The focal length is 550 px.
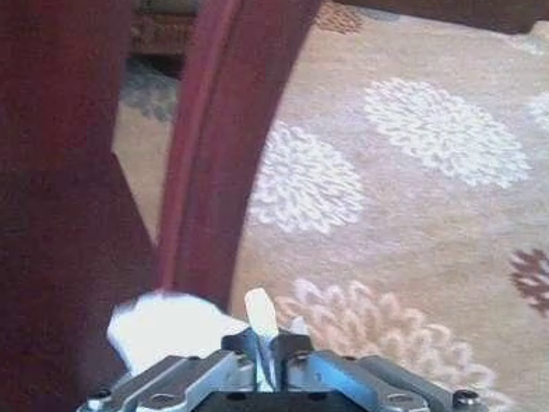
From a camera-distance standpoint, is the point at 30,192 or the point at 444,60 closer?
the point at 30,192

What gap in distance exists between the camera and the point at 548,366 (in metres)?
0.891

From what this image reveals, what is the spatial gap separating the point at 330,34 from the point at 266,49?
1327 millimetres

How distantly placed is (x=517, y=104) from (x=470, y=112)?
0.239 metres

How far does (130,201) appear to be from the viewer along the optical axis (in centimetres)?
77.9

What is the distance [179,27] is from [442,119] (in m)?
0.710

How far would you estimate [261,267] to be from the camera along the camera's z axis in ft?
2.809

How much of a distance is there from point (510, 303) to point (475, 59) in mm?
1079

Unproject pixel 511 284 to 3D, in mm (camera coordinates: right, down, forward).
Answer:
(430, 143, 1017)

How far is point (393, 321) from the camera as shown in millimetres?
859

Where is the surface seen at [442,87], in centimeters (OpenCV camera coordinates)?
(46.6, -33.2, 156.8)

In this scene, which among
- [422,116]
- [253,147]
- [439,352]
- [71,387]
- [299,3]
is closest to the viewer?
[299,3]

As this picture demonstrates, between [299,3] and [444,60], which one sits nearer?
[299,3]

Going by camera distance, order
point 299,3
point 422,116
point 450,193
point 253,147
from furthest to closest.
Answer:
point 422,116 > point 450,193 > point 253,147 > point 299,3

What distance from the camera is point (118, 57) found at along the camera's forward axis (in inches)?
28.00

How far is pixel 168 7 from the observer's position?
3.459 feet

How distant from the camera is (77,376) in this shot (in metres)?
0.563

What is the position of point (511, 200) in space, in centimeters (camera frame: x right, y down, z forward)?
(52.0, -1.2, 123.6)

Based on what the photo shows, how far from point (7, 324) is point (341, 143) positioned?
2.623ft

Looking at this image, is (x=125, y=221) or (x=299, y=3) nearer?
(x=299, y=3)

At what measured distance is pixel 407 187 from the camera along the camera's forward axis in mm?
1141

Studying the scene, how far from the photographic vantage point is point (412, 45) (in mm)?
1740

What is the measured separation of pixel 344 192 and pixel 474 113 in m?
0.633
